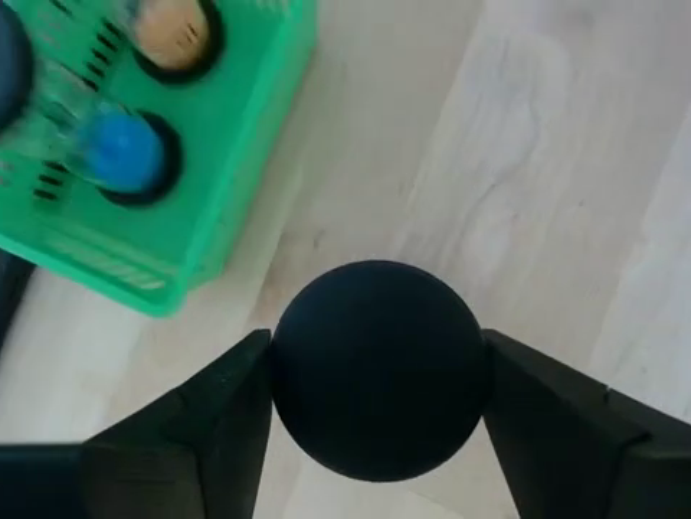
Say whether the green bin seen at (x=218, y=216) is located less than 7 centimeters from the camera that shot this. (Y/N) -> N
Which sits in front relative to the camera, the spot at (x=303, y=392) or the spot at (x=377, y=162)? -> spot at (x=303, y=392)
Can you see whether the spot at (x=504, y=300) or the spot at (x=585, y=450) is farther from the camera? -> spot at (x=504, y=300)
